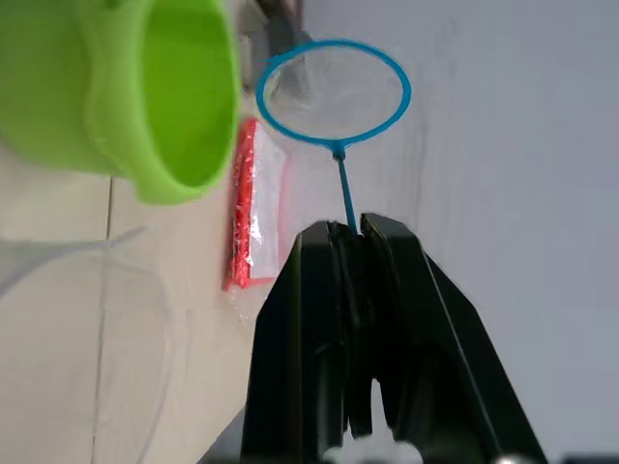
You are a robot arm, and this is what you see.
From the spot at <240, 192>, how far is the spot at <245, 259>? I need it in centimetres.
8.0cm
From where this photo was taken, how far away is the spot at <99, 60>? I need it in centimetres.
13.7cm
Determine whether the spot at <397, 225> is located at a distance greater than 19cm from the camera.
no
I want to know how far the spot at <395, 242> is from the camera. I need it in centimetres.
7.0cm
